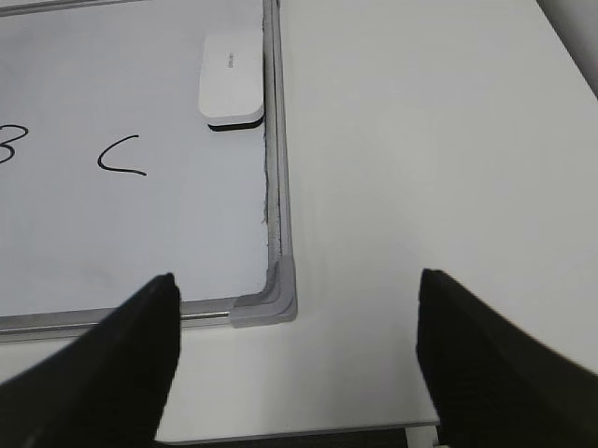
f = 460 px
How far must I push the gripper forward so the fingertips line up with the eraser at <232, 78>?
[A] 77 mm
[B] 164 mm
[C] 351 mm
[C] 351 mm

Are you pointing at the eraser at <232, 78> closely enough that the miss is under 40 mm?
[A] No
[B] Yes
[A] No

